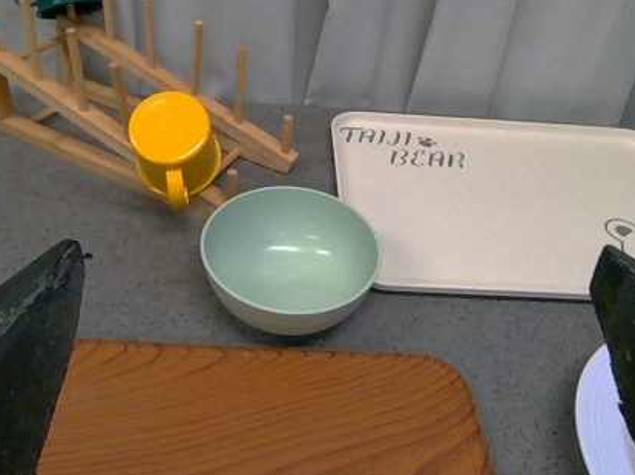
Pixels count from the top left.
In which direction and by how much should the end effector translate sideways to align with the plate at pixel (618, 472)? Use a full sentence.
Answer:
The sideways correction needed to align the end effector with the plate at pixel (618, 472) is 19.0 cm to the right.
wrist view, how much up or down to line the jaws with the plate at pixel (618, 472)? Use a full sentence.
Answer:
In tool coordinates, the vertical delta from the gripper's pointing axis to the plate at pixel (618, 472) is 27.1 cm down.
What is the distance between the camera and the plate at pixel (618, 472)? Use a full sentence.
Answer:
Seen from the camera, the plate at pixel (618, 472) lies at a depth of 35.3 cm.
